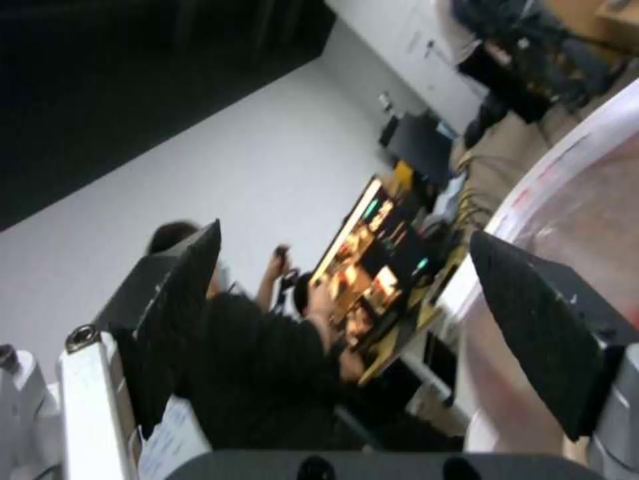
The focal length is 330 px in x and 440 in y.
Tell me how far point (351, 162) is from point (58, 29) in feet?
10.206

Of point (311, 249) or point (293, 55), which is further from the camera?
point (293, 55)

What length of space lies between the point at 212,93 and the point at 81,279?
204.8 cm

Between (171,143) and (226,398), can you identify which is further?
(171,143)

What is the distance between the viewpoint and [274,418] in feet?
2.763

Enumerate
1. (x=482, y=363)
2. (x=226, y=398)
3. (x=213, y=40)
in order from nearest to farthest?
(x=482, y=363), (x=226, y=398), (x=213, y=40)

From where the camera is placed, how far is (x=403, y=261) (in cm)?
138.3

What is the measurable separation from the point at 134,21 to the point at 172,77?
487mm

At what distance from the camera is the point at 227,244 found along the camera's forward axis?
2.962 metres

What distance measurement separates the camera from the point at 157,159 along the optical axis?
10.052ft

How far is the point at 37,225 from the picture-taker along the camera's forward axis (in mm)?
2359

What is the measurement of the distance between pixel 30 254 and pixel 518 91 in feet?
12.561

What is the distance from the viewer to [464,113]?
4.419m

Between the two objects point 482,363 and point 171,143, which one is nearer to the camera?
point 482,363

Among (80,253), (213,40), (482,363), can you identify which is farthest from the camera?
(213,40)

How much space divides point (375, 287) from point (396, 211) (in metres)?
0.305

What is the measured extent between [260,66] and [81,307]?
3091 mm

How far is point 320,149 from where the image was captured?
4186 mm

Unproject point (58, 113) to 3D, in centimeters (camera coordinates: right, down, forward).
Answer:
(-210.2, -77.7, 258.8)

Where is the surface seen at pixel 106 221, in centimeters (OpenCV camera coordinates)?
(-171.5, -12.5, 260.2)

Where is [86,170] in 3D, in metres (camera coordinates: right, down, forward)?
(-1.862, -0.428, 2.571)

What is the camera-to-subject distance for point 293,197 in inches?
141.88

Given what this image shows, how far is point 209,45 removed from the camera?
388.5 cm
